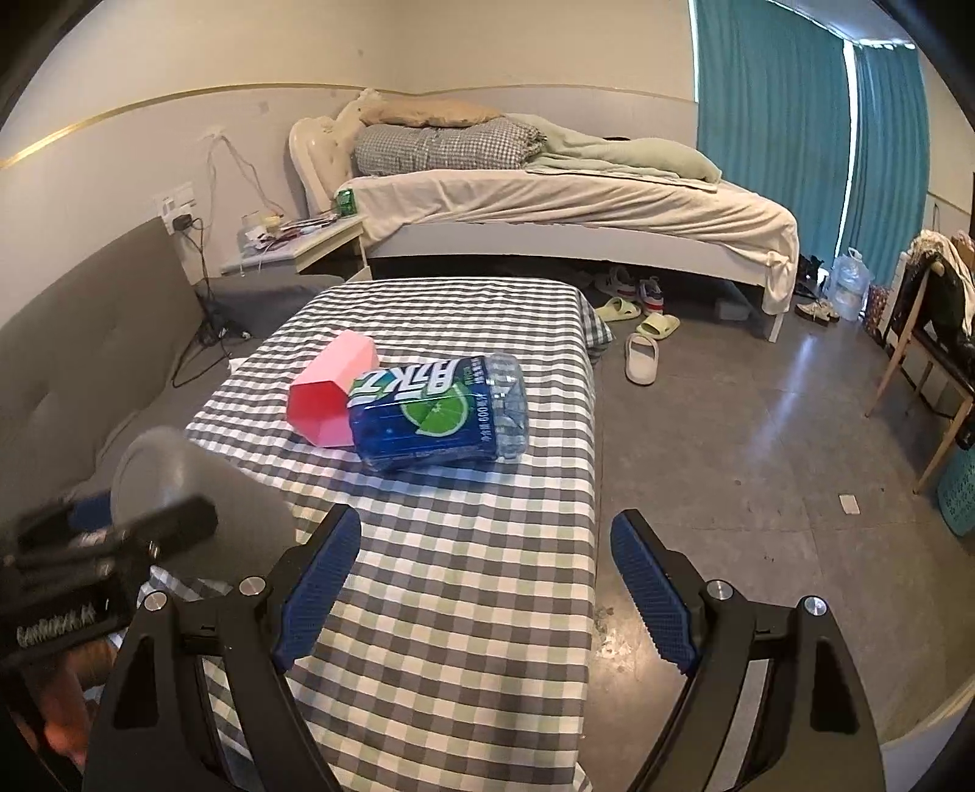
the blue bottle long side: 10.9 cm
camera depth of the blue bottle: 22.2 cm
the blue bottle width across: 6.5 cm
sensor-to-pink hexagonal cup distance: 25.3 cm
